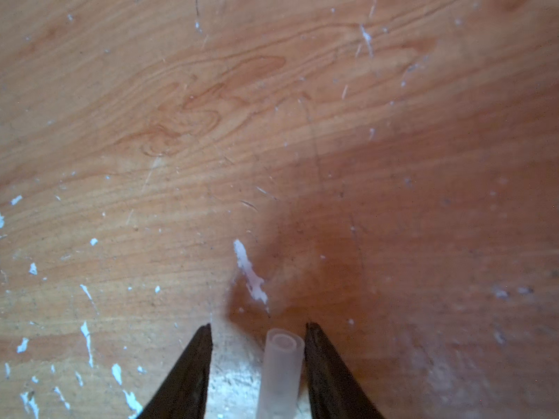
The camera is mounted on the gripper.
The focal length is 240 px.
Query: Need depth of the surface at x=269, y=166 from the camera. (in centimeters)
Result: Approximately 10.4 centimeters
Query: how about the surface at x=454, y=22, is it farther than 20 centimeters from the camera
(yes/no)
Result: No
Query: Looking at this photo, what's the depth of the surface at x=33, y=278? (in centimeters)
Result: Approximately 13.1 centimeters
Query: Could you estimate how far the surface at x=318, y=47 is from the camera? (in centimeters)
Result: Approximately 10.0 centimeters
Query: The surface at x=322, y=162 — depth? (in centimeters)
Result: Approximately 10.0 centimeters
